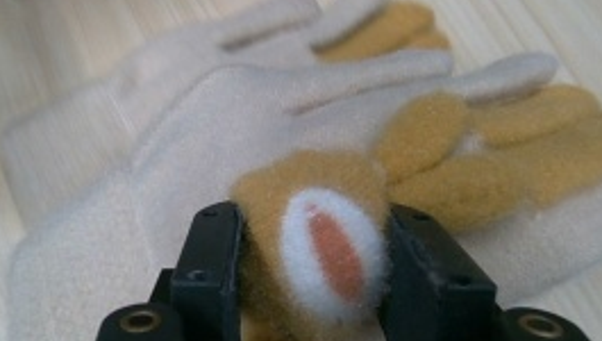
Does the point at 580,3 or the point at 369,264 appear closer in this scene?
the point at 369,264

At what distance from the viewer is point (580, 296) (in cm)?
21.5

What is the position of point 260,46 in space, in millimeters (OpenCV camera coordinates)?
(-20, -58, 235)

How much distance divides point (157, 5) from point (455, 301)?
8.95 inches

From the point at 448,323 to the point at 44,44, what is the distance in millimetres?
235

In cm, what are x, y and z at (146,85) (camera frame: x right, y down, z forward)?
(-7.0, -3.8, 22.1)

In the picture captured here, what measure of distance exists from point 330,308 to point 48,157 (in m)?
0.178

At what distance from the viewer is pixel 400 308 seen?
0.251 ft

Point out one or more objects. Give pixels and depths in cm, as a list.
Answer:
- flat glove (262, 21): 24.2 cm

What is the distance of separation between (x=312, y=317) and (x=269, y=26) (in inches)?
7.33

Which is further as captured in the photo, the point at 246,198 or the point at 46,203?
the point at 46,203

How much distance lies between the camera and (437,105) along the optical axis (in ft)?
0.343

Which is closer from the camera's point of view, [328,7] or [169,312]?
[169,312]

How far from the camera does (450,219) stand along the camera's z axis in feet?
0.317

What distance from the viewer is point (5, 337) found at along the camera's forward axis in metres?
0.183

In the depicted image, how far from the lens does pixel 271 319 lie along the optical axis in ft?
0.278

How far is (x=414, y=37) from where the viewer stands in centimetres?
24.6

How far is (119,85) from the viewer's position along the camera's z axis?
0.740ft
